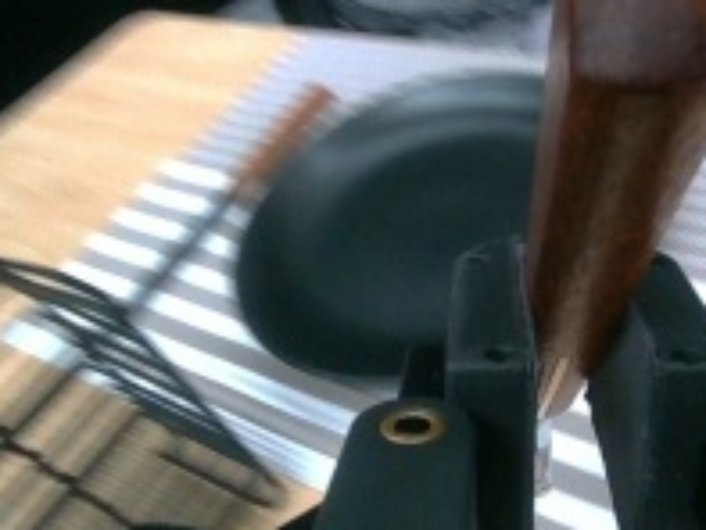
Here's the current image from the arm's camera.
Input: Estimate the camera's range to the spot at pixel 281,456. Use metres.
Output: 0.344 metres
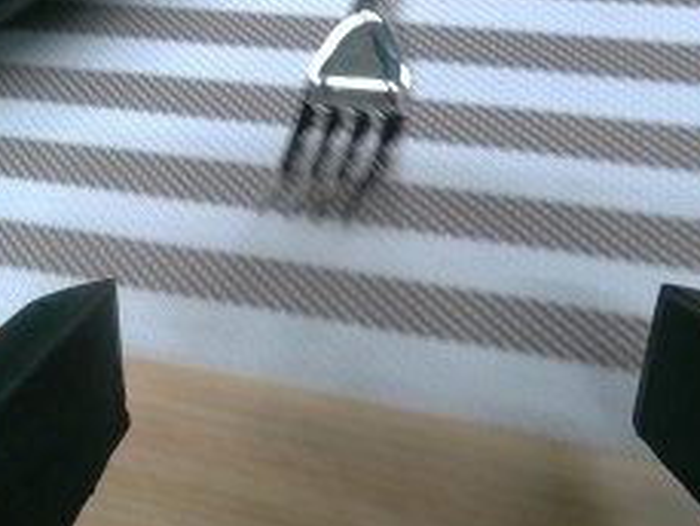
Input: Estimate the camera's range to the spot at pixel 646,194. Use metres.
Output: 0.139 metres
